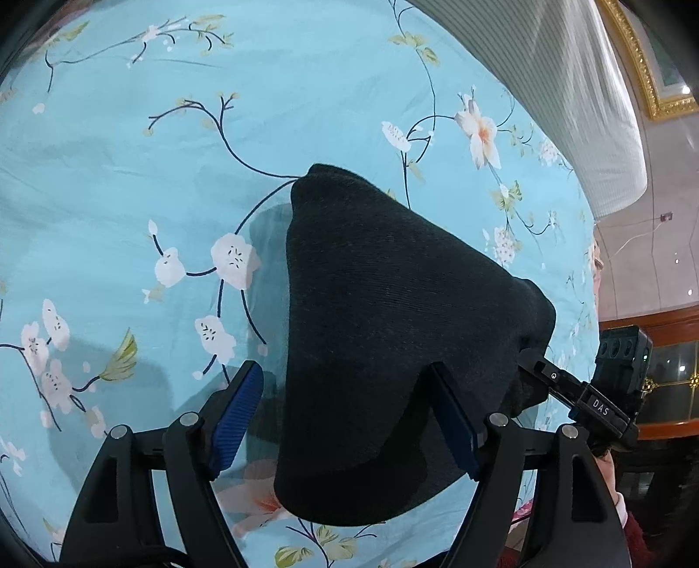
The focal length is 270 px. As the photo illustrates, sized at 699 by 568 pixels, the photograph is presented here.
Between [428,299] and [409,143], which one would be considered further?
[409,143]

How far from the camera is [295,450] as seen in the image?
10.6cm

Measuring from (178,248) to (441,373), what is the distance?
14.6 centimetres

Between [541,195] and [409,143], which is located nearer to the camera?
[409,143]

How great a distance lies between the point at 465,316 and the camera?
0.455 feet

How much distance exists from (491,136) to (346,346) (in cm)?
38.1

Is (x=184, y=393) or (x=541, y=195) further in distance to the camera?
(x=541, y=195)

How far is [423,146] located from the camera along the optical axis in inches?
9.12

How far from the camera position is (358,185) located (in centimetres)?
13.3

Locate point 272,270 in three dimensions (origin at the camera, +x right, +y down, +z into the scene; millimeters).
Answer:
(-42, -11, 150)

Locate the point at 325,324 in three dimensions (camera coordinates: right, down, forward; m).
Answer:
(-0.009, 0.015, 0.117)

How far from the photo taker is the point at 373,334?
0.118m

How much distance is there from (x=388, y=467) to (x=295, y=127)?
216 mm

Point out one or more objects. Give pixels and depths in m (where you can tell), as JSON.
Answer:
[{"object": "ribbed white pillow", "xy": [545, 88]}, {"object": "dark pants", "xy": [393, 341], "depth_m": 0.120}, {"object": "bed sheet", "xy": [130, 153]}]

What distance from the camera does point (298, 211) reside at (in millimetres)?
132

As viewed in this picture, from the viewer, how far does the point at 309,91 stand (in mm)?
172

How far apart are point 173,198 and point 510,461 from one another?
0.617 feet

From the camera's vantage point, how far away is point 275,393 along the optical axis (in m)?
0.141
